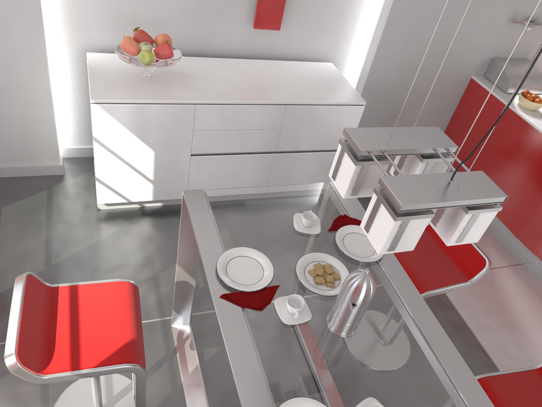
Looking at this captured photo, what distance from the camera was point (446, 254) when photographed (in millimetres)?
2424

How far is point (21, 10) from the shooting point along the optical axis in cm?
266

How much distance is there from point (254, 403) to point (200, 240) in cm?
67

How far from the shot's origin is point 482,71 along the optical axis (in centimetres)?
407

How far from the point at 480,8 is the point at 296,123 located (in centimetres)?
177

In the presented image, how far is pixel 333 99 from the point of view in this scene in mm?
3213

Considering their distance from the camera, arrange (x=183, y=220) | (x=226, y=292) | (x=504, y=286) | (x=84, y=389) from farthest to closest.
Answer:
(x=504, y=286) → (x=84, y=389) → (x=183, y=220) → (x=226, y=292)

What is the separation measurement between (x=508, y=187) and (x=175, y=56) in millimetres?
2770

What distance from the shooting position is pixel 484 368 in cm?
284

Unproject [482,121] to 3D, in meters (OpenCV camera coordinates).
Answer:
(1.80, -0.69, 3.98)

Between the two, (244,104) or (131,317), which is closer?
(131,317)

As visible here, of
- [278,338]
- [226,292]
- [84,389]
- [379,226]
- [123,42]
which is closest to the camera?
[379,226]

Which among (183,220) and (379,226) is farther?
(183,220)

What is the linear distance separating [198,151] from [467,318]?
2101 mm

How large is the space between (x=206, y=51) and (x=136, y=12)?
546mm

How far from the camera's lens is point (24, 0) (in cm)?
263

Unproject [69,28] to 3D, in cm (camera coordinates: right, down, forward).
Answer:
(-129, -111, 300)

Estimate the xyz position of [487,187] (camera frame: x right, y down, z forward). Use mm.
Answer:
(515, -37, 1115)

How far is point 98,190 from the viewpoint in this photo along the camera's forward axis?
3.07 metres

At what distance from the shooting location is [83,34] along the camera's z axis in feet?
10.0

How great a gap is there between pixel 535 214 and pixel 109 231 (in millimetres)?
3117

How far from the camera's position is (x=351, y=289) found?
148 cm

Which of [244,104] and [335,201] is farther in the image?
[244,104]
